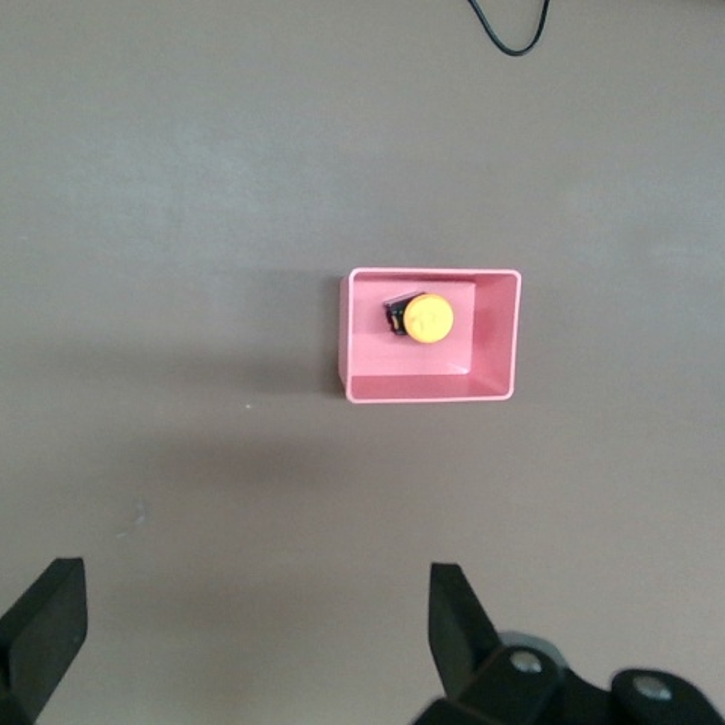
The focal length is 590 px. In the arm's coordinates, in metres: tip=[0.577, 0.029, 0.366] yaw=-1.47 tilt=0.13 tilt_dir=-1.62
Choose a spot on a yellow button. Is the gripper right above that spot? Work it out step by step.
Yellow button: at (429, 317)
Spot straight below the gripper: (232, 376)
Gap right in the picture ≈ 0.153 m
Gap up in the picture ≈ 0.054 m
Picture right, in the arm's axes = (cos(yaw), sin(yaw)) = (cos(-1.47), sin(-1.47)) = (0.101, -0.995)
Picture up, in the arm's axes = (-sin(yaw), cos(yaw)) = (0.995, 0.101)
Move = gap right * picture right + gap up * picture up = 0.153 * (0.101, -0.995) + 0.054 * (0.995, 0.101) = (0.069, -0.147) m
New position = tip + move = (0.577, 0.029) + (0.069, -0.147) = (0.646, -0.118) m
Distance to move = sqrt(0.069^2 + (-0.147)^2) = 0.162 m
Lined up (within 0.02 m)? 0.162 >= 0.02, so no
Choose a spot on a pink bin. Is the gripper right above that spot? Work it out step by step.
Pink bin: at (382, 366)
Spot straight below the gripper: (232, 376)
Gap right in the picture ≈ 0.139 m
Gap up in the picture ≈ 0.005 m
Picture right, in the arm's axes = (cos(yaw), sin(yaw)) = (cos(-1.47), sin(-1.47)) = (0.101, -0.995)
Picture up, in the arm's axes = (-sin(yaw), cos(yaw)) = (0.995, 0.101)
Move = gap right * picture right + gap up * picture up = 0.139 * (0.101, -0.995) + 0.005 * (0.995, 0.101) = (0.019, -0.138) m
New position = tip + move = (0.577, 0.029) + (0.019, -0.138) = (0.596, -0.109) m
Distance to move = sqrt(0.019^2 + (-0.138)^2) = 0.139 m
Lined up (within 0.02 m)? 0.139 >= 0.02, so no
